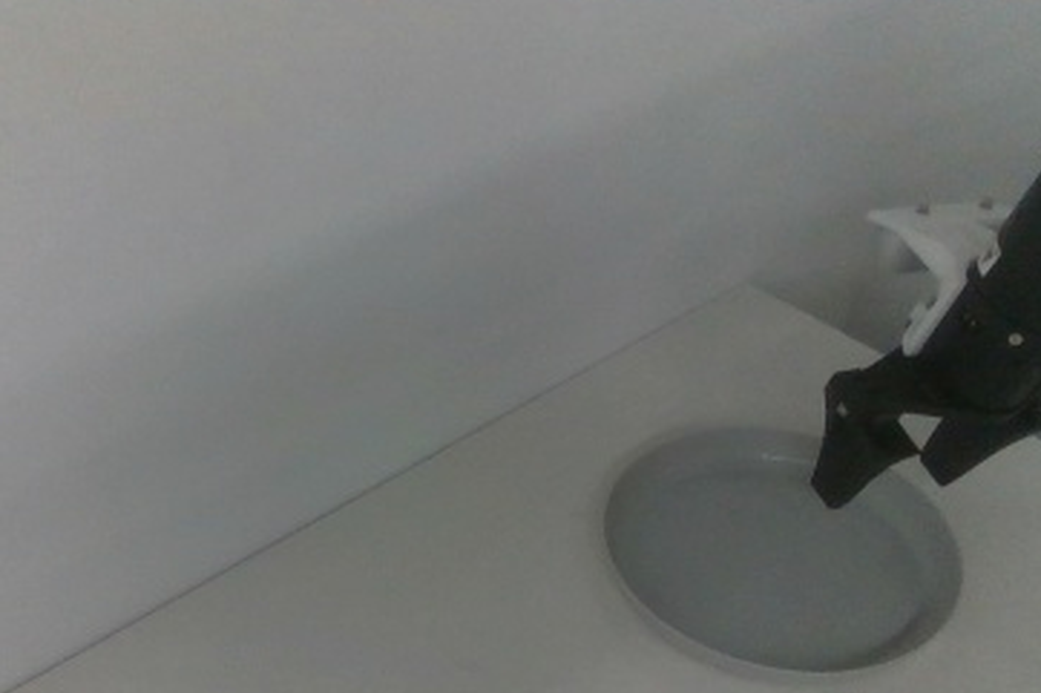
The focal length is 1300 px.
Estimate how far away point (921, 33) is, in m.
0.875
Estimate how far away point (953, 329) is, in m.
0.618
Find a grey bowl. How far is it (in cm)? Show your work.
Pixel: (780, 544)
Edge pixels: (620, 477), (935, 624)
Size in pixels = sqrt((935 - 620)^2 + (624 - 477)^2) = 348 px
Real size ≈ 18.5 cm
Distance = focal length * real size / size in pixels = 1300 * 18.5 / 348 = 69.1 cm
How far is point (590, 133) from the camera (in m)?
0.740
